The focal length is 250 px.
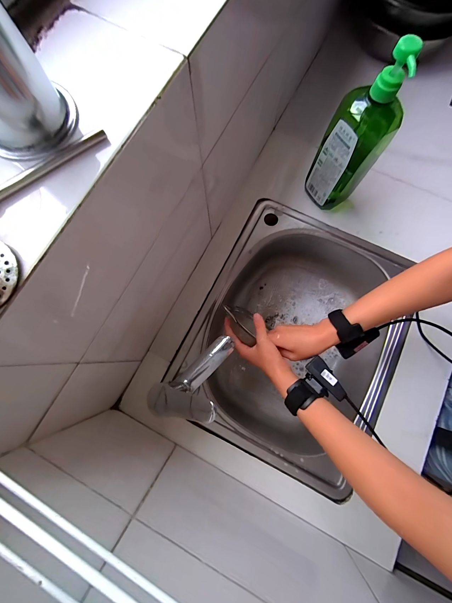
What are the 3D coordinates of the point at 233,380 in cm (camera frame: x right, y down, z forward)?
(1.9, 19.3, 60.9)

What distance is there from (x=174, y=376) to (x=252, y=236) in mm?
339

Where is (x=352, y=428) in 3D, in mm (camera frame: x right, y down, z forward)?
(169, 169, 332)

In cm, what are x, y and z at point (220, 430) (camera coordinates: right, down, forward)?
(-1.1, 23.8, 45.9)

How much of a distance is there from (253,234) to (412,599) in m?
0.651

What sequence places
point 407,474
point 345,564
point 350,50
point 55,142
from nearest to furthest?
point 55,142 → point 407,474 → point 345,564 → point 350,50

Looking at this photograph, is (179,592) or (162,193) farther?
(162,193)

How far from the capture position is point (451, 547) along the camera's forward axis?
0.217m

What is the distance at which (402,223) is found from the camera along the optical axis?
22.40 inches

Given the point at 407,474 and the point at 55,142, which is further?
the point at 407,474

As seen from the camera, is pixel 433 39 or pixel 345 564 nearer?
pixel 345 564

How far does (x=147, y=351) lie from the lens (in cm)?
49.5

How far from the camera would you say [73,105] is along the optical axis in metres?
0.202

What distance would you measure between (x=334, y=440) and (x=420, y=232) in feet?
1.714

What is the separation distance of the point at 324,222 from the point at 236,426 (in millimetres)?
463

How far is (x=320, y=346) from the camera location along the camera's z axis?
397 mm

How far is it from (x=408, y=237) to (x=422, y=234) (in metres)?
0.029

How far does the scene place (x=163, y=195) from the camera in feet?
1.978

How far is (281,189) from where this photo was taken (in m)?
0.680

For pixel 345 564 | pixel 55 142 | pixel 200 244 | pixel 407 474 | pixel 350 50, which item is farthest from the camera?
pixel 350 50

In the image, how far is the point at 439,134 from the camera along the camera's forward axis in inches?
23.79

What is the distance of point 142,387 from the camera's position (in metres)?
0.486
